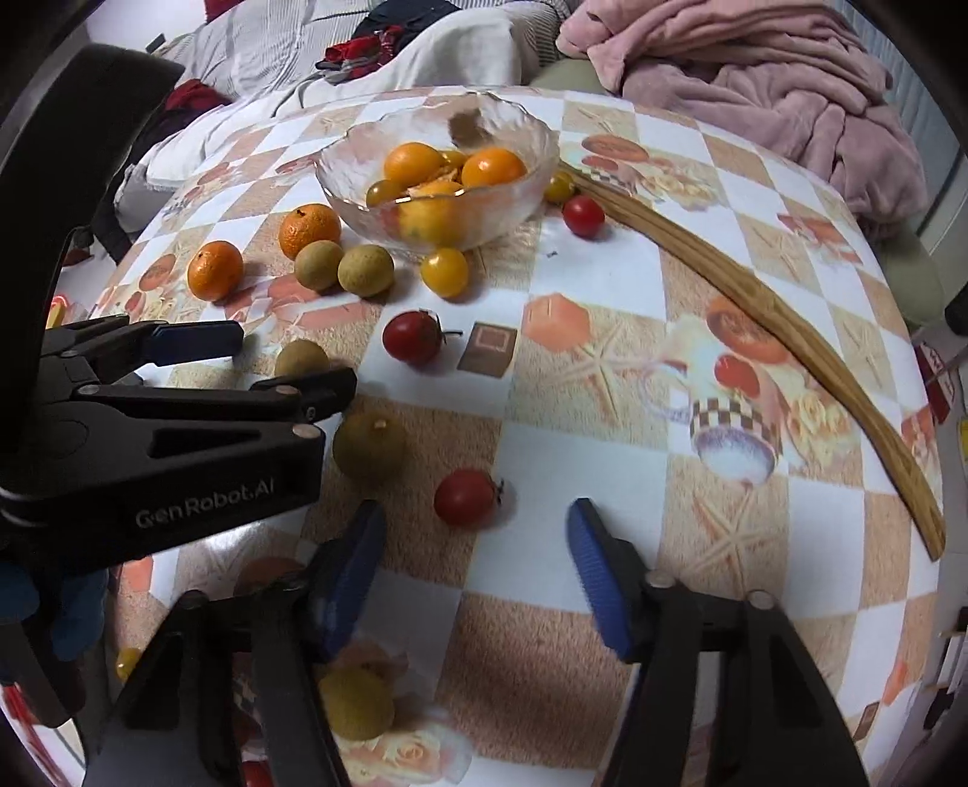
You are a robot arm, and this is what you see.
How wide is the small red cherry tomato at (466, 498), for grasping purposes in m? A rough figure will do. Leave out the unit.

0.02

The small red cherry tomato at (466, 498) — depth in m? A rough figure will do. Leave out the unit.

0.11

